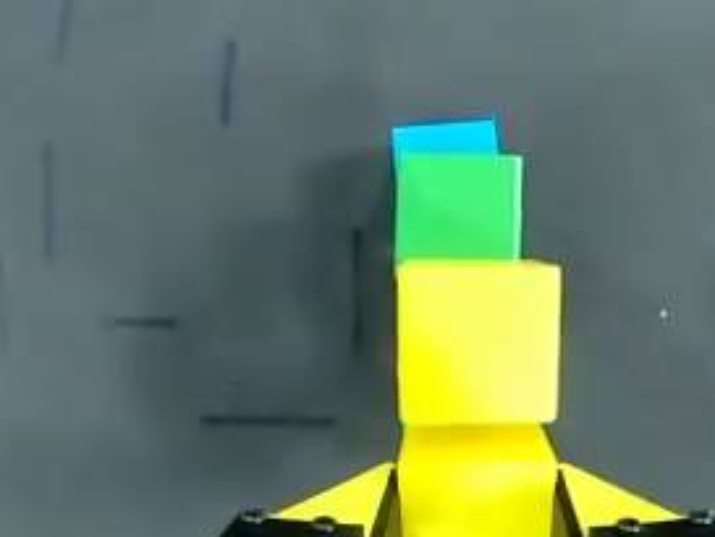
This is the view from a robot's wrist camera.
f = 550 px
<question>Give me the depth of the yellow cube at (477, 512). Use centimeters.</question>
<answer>9.9 centimeters</answer>
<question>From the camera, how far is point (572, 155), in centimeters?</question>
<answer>17.9 centimeters</answer>
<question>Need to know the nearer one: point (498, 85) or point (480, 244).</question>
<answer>Point (480, 244)</answer>
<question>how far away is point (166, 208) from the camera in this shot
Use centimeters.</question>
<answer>19.8 centimeters</answer>
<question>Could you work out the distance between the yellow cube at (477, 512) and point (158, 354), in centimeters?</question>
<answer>14.4 centimeters</answer>
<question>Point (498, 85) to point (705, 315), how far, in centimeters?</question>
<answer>11.6 centimeters</answer>
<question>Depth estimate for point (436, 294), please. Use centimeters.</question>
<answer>9.9 centimeters</answer>
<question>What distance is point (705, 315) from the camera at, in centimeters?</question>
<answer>17.6 centimeters</answer>
